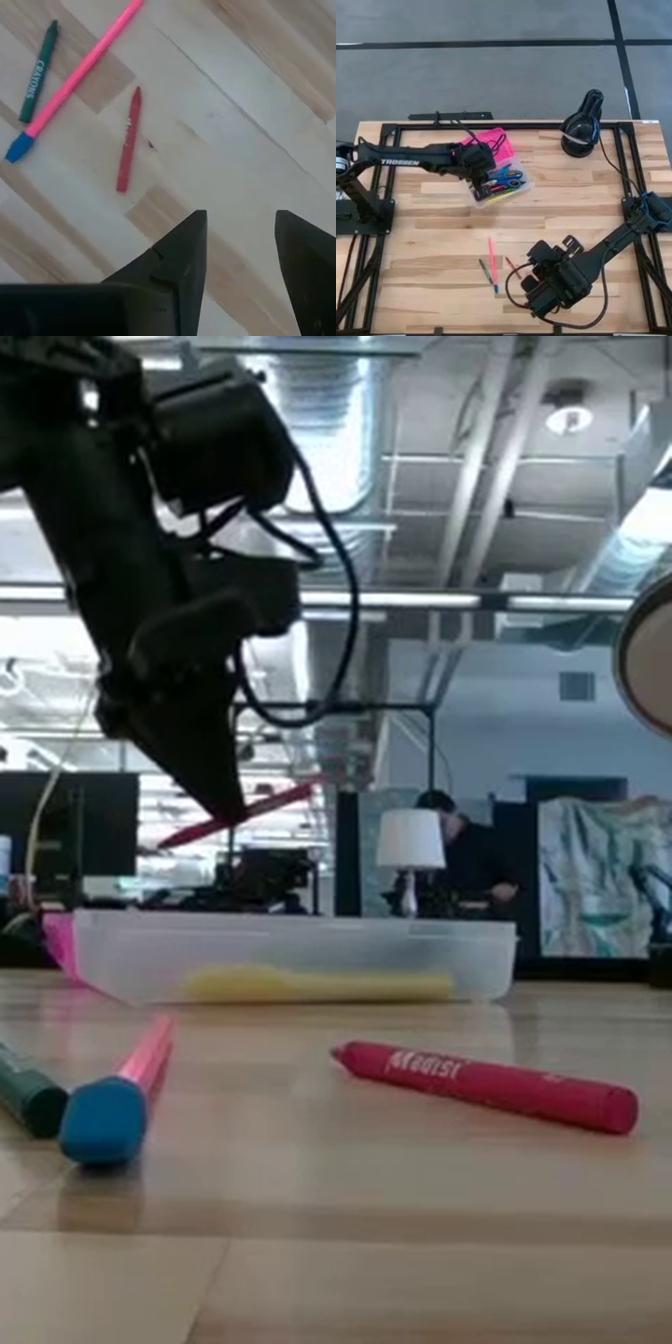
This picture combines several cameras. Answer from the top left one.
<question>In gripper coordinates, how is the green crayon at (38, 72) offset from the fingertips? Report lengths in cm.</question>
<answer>left by 15.1; up by 4.5; forward by 15.6</answer>
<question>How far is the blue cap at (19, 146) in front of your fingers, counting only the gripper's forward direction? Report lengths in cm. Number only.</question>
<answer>12.9</answer>
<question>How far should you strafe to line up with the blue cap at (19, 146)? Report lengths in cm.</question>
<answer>left by 16.1</answer>
